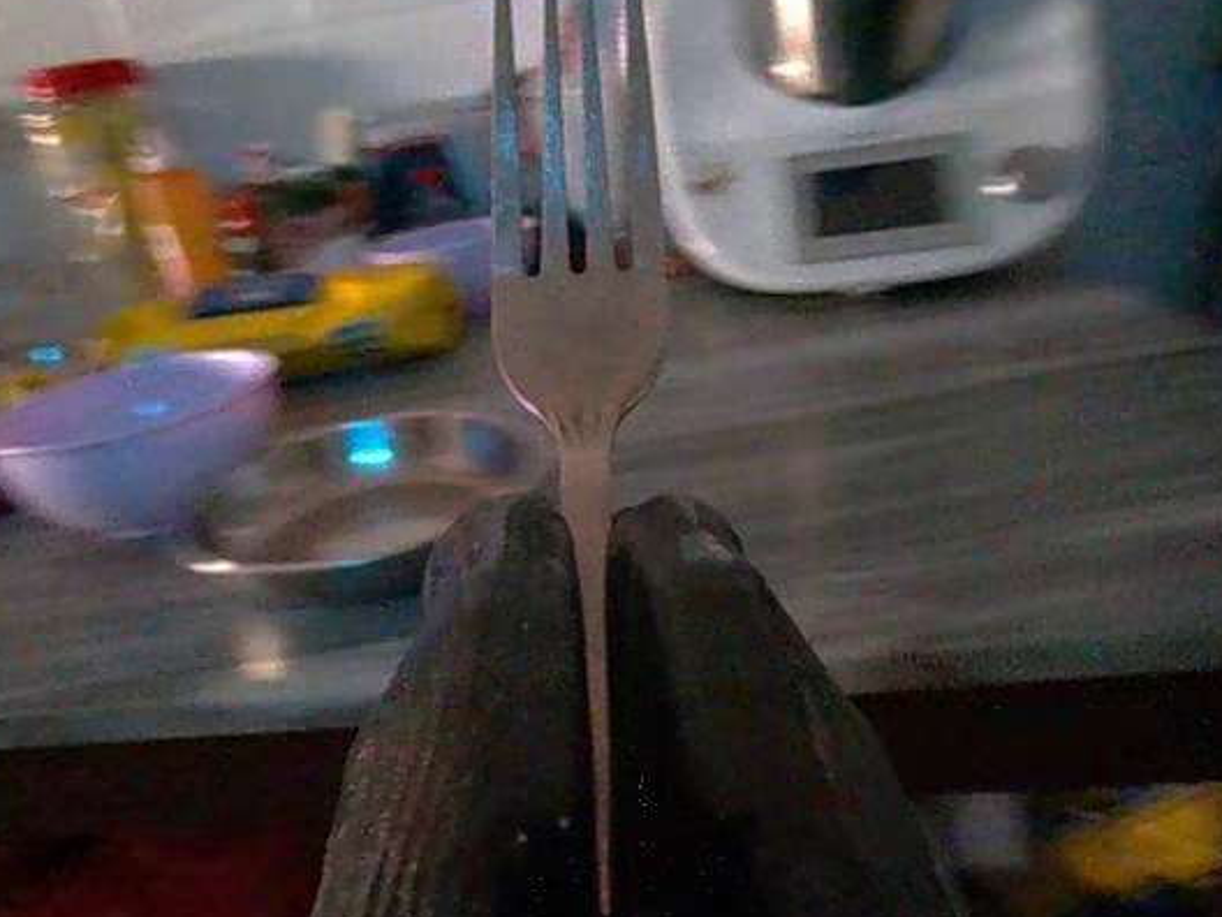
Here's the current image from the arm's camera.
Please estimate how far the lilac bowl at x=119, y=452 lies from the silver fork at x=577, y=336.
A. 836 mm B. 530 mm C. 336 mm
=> C. 336 mm
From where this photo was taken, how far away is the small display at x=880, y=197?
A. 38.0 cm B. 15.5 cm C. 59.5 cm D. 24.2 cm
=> C. 59.5 cm
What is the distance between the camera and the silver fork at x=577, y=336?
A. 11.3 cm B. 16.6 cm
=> A. 11.3 cm
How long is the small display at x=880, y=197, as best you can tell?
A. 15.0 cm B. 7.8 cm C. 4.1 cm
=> B. 7.8 cm
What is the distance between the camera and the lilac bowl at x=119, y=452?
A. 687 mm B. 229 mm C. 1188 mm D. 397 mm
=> D. 397 mm
